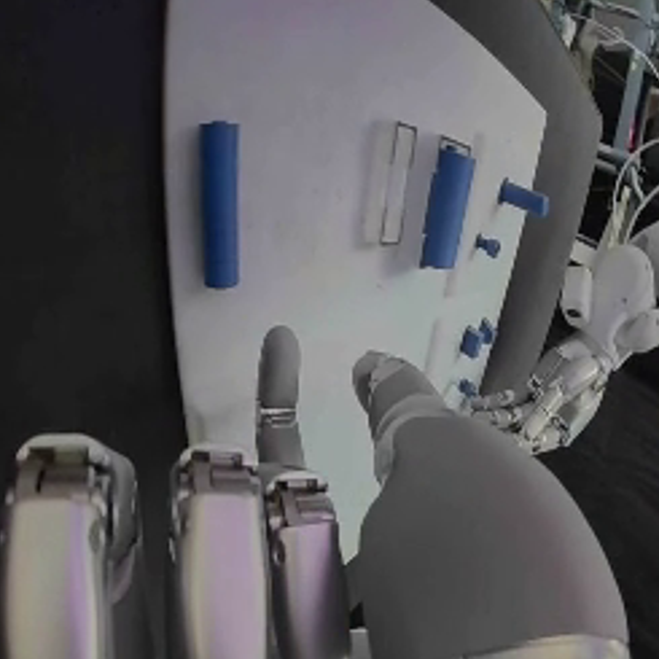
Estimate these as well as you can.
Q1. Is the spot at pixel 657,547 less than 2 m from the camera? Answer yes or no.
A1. yes

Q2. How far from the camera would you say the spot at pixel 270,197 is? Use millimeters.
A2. 158 mm

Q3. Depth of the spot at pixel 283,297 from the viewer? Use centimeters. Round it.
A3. 18 cm

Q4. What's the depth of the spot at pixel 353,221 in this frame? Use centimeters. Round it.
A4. 20 cm

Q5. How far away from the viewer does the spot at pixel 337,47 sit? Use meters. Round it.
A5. 0.16 m

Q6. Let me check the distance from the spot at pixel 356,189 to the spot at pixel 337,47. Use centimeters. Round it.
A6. 6 cm

